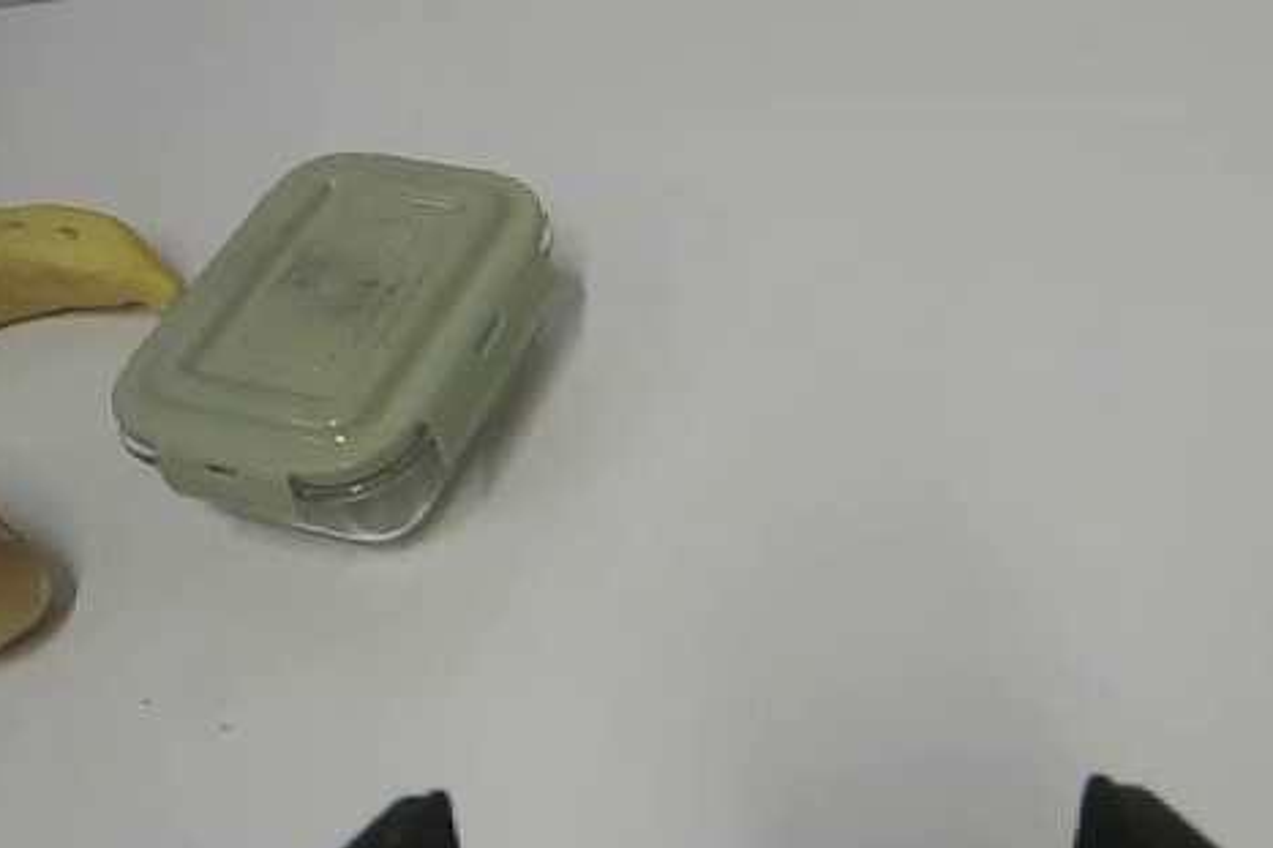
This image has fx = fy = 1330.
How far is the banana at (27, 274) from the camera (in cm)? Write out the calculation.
True size ≈ 3.9 cm
Edges: (12, 207), (37, 313)
Apparent size = √((37 - 12)² + (313 - 207)²) = 109 px
Depth = focal length × true size / apparent size = 1330 × 3.9 / 109 = 47.6 cm
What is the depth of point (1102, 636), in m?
0.391
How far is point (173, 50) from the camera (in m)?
0.599
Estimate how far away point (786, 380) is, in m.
0.459
